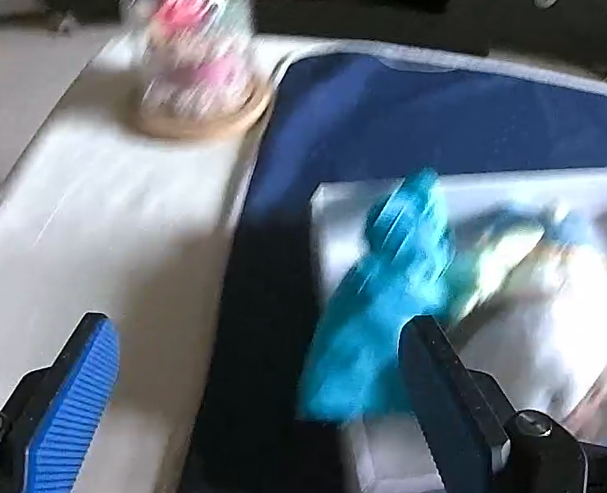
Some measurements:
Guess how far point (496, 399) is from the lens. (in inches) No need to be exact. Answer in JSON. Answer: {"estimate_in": 3}
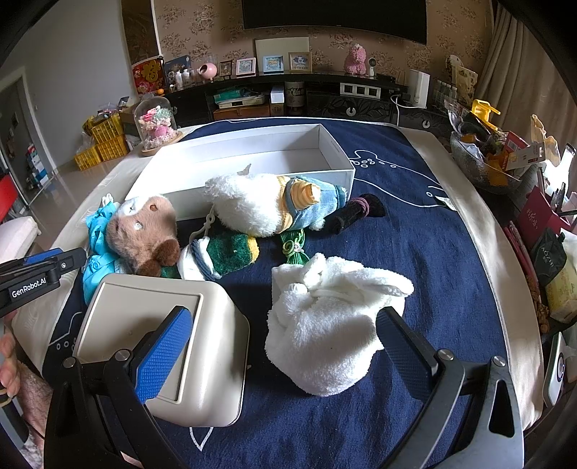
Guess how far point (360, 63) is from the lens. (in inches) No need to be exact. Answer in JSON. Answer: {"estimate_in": 37}
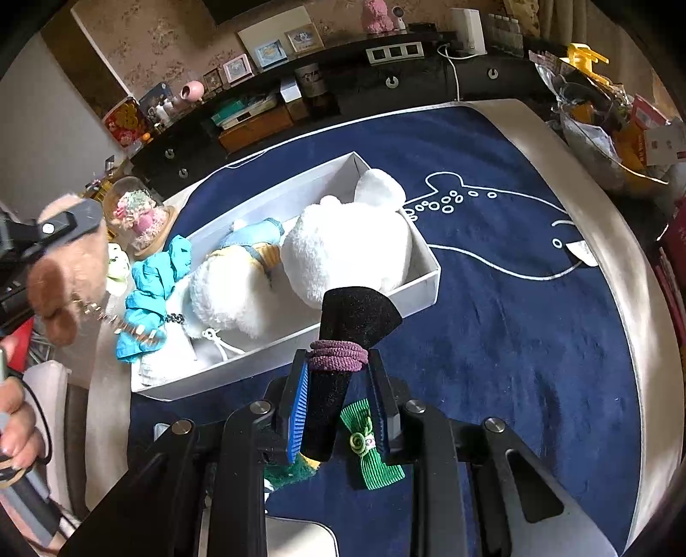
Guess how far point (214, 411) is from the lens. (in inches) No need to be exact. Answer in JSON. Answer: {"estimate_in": 8}
